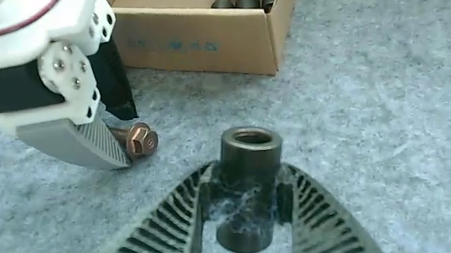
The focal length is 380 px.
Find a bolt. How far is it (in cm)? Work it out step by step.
Pixel: (139, 139)
Opposite edges: (132, 126), (138, 156)
Span in pixels = sqrt((138 - 132)^2 + (156 - 126)^2) = 31 px
Physical span ≈ 1.7 cm
Distance = focal length * physical span / span in pixels = 380 * 1.7 / 31 = 20.8 cm
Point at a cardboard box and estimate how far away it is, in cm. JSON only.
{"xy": [169, 30], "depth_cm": 22.5}
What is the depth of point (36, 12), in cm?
14.0
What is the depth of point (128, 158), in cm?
21.5
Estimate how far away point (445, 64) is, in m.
0.23
